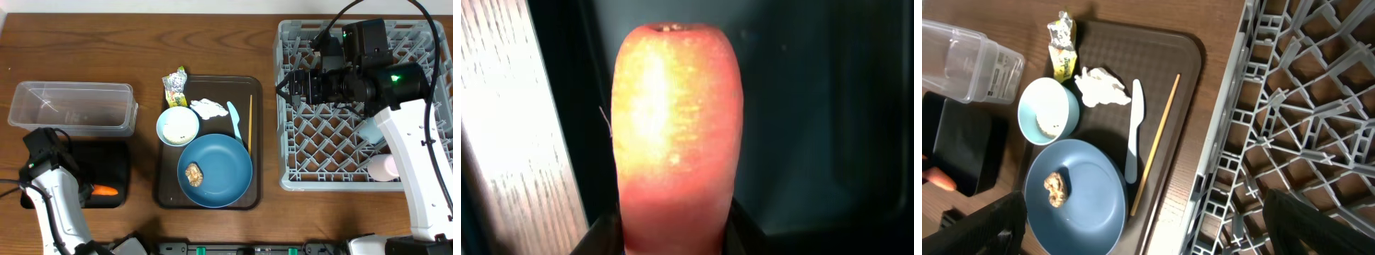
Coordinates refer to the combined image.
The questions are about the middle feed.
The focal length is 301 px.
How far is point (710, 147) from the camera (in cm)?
7.5
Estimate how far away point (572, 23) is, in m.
0.152
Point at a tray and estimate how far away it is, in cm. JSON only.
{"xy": [812, 80], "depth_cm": 16.4}
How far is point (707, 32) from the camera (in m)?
0.076
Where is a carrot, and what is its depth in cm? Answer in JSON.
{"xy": [675, 126], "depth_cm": 7.2}
